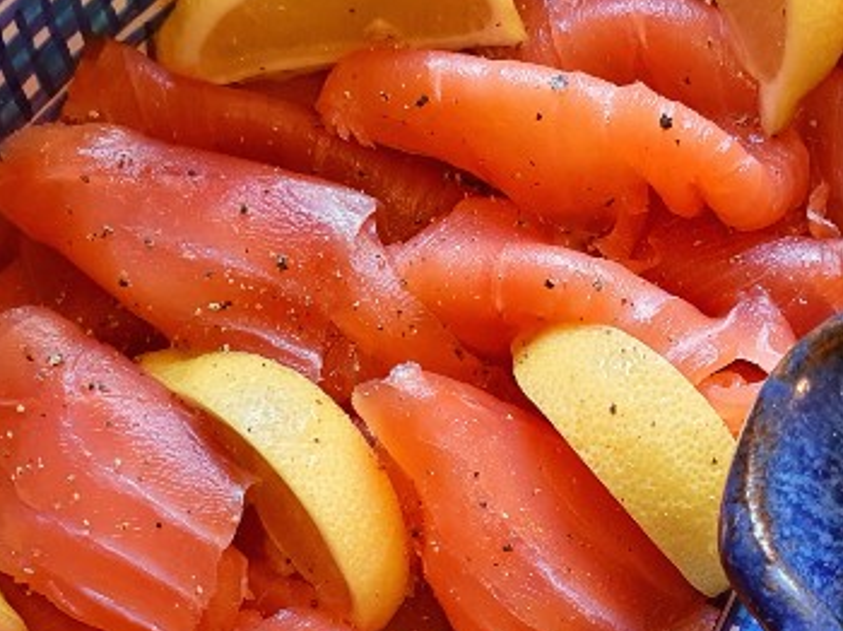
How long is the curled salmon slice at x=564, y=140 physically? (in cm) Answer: Roughly 9.8 cm
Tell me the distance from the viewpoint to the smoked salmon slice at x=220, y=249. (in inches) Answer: Roughly 20.0 in
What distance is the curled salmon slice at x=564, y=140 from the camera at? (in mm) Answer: Roughly 508 mm
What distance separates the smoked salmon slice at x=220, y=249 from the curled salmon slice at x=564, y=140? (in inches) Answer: Roughly 2.8 in
